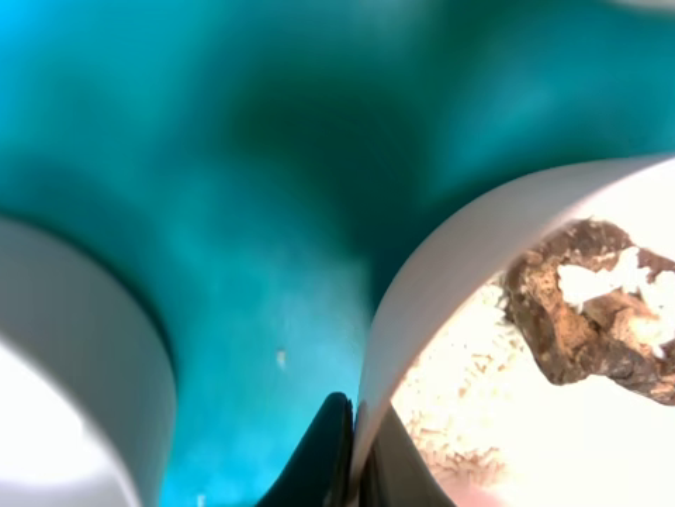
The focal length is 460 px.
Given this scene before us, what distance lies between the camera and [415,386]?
12.1 cm

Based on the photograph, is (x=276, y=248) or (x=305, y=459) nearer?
(x=305, y=459)

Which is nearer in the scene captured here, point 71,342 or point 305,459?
point 305,459

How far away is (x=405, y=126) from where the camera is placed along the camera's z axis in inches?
4.23

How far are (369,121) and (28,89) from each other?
0.266 ft

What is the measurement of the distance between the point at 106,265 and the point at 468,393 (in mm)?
106

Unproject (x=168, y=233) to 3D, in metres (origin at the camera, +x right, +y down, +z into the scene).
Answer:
(-0.045, -0.005, 0.123)

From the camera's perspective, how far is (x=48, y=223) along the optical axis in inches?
4.85

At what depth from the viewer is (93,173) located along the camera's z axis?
0.117 metres

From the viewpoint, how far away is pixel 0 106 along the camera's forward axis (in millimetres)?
112

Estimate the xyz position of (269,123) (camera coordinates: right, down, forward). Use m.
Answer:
(-0.016, -0.031, 0.109)

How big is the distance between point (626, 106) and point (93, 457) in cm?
18.2

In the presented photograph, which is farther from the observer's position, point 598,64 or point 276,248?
point 276,248

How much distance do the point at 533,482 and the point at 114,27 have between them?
0.163 meters

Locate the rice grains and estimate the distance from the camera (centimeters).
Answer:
(473,395), 12.6 centimeters

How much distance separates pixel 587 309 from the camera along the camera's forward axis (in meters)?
0.121

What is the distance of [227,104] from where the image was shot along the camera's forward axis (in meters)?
0.108

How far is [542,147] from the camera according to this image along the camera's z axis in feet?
0.353
